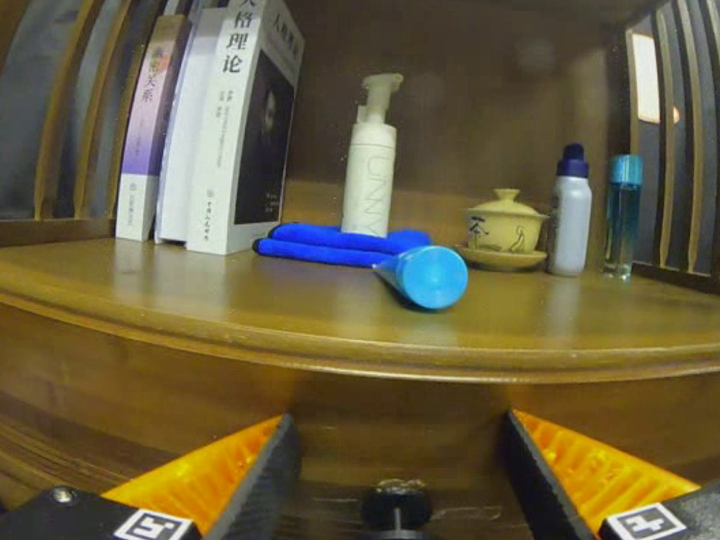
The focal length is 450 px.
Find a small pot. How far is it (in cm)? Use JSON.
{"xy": [505, 222], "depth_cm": 37.9}
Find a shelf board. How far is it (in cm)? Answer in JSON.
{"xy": [595, 328], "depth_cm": 19.5}
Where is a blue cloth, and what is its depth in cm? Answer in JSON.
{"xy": [300, 233], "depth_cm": 35.4}
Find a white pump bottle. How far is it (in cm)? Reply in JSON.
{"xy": [372, 133], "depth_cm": 38.6}
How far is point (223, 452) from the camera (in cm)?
11.5
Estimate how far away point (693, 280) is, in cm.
33.0
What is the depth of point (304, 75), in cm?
48.2
